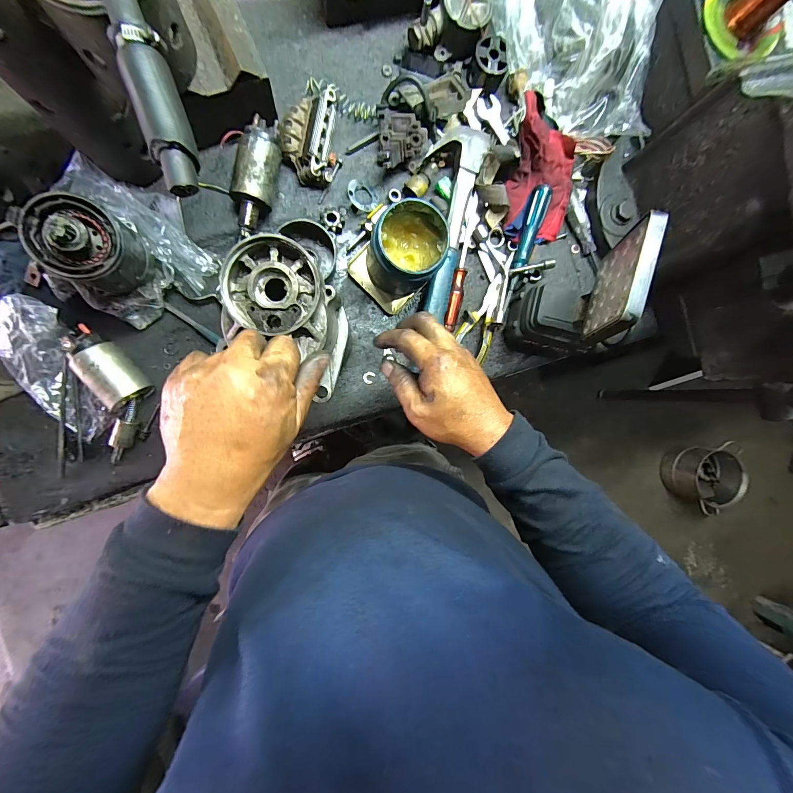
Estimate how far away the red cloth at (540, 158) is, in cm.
46.4
